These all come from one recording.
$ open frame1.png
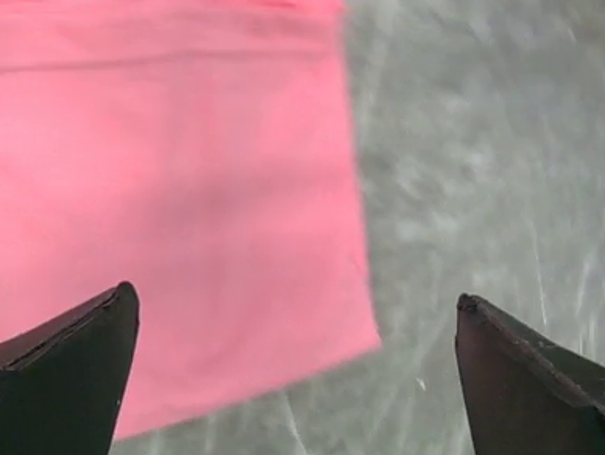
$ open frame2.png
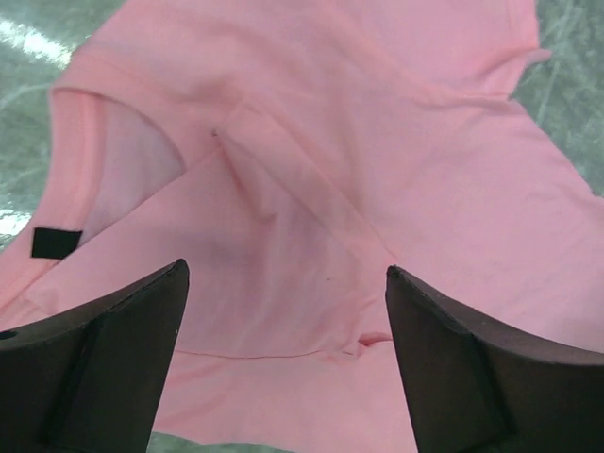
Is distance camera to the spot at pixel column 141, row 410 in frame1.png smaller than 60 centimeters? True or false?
true
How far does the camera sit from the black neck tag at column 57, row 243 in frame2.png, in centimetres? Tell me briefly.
20 centimeters from the camera.
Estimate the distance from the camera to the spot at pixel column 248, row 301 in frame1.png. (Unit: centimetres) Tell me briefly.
Close to 33 centimeters.
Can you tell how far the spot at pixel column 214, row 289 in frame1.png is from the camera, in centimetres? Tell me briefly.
Approximately 32 centimeters.
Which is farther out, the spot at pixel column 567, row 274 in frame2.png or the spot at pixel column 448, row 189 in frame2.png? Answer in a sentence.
The farther one is the spot at pixel column 567, row 274 in frame2.png.
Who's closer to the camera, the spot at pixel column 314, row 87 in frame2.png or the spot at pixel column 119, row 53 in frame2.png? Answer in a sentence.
It looks like the spot at pixel column 119, row 53 in frame2.png is nearer.
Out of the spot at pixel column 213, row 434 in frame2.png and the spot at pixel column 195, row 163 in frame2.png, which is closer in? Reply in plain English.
The spot at pixel column 195, row 163 in frame2.png, it seems.
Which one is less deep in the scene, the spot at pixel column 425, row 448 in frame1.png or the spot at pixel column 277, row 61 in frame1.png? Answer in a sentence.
The spot at pixel column 277, row 61 in frame1.png sits closer.
